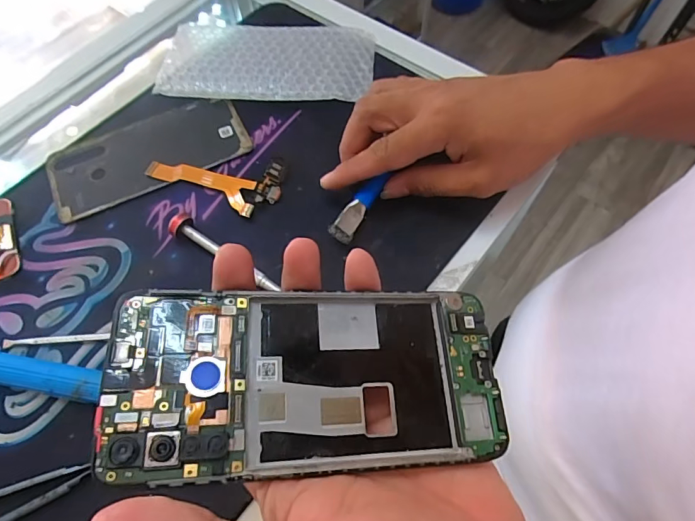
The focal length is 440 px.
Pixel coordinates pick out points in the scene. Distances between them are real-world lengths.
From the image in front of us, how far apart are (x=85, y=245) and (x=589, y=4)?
2.17m

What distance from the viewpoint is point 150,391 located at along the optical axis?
0.517 feet

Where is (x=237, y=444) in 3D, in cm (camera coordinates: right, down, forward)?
(-3.9, 6.6, 15.6)

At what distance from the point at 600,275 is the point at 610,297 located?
0.02 metres

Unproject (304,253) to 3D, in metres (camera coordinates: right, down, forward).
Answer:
(-0.018, -0.003, 0.182)

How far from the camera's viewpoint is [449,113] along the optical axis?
26.3 cm

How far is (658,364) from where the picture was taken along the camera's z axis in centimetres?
19.6

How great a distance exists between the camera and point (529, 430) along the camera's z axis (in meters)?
0.30

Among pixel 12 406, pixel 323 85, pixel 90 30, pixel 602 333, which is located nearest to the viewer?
pixel 602 333

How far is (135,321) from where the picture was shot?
0.544 feet

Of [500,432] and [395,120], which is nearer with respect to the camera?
[500,432]

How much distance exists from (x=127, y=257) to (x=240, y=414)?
20.2 cm

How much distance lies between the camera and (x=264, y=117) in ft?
1.20

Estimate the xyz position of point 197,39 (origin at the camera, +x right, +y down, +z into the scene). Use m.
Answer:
(-0.134, -0.198, 0.394)

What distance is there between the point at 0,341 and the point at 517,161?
35.3cm

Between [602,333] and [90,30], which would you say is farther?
[90,30]

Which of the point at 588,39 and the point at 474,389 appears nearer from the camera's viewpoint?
the point at 474,389

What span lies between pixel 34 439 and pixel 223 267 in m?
0.19

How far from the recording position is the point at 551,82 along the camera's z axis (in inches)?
11.14

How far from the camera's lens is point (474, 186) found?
0.28 meters

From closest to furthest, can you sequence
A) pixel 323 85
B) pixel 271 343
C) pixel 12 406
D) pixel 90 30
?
pixel 271 343, pixel 12 406, pixel 323 85, pixel 90 30

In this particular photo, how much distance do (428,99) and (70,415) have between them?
0.29 metres

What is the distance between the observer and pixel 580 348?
259 millimetres
